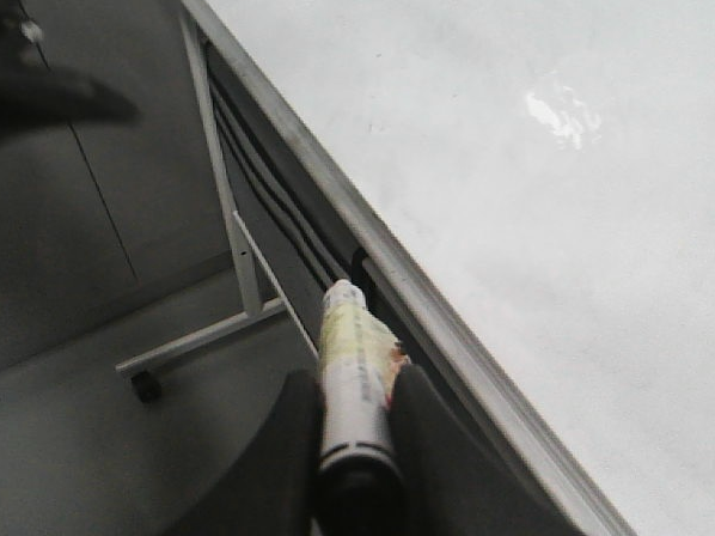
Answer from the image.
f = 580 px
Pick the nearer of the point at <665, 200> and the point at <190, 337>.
The point at <665, 200> is the nearer one.
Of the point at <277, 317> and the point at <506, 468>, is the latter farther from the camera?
no
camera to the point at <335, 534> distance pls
I'd estimate 3.5 inches.
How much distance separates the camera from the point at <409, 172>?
The point at <409, 172> sits about 13.3 inches away.
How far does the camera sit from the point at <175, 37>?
Roughly 35.3 inches from the viewpoint.
